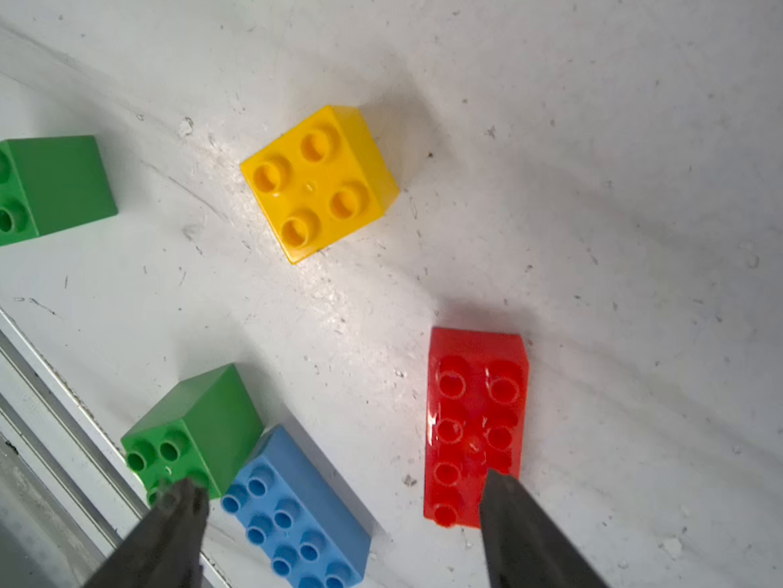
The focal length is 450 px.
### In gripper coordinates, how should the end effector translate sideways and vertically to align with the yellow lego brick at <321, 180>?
Move 0.7 cm left and 4.9 cm up.

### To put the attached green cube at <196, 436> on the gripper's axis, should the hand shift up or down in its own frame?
Move down.

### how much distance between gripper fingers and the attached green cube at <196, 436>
Estimated at 8.3 cm.

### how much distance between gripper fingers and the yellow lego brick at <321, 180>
Estimated at 7.4 cm.

